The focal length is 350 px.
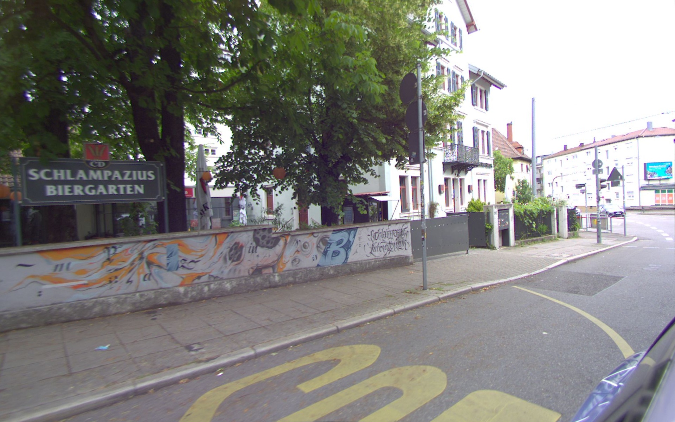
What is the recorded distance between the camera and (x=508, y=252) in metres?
11.9

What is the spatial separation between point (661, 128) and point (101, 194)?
82.0m

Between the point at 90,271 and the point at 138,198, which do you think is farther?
the point at 138,198

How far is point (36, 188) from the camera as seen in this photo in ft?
16.1

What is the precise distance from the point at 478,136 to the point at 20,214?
2472cm

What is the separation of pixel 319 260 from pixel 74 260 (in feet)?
14.1

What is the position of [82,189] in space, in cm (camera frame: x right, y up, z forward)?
(-377, 25, 524)

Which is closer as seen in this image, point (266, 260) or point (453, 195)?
point (266, 260)

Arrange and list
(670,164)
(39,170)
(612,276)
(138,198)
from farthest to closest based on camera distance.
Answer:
(670,164) → (612,276) → (138,198) → (39,170)

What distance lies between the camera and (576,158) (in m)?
77.2

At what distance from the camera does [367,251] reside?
8.57 metres

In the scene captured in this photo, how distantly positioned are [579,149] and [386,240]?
85.6 metres

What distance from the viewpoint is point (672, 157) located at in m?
58.3

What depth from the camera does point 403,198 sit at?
17.6m

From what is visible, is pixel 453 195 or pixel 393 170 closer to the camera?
pixel 393 170

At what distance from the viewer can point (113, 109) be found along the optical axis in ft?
25.7

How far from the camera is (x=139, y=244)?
542 cm

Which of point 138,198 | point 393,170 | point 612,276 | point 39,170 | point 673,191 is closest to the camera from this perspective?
point 39,170

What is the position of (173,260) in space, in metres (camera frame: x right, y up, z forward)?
(-2.62, -0.85, 5.72)

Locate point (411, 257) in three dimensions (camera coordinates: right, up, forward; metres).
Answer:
(2.14, -1.34, 9.56)

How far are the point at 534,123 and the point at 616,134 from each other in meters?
63.0

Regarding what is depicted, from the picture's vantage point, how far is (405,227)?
9.51 m

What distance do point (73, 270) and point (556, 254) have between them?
12641mm
